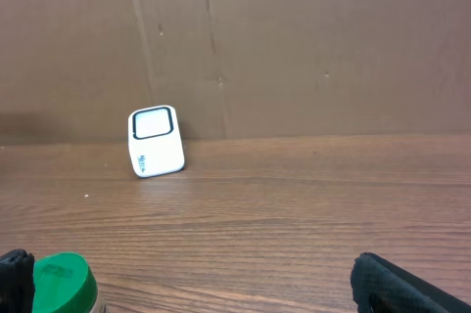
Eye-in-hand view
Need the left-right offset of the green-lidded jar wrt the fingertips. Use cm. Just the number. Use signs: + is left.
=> +9.3
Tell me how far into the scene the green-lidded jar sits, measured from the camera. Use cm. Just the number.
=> 22.4
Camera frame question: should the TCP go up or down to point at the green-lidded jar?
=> down
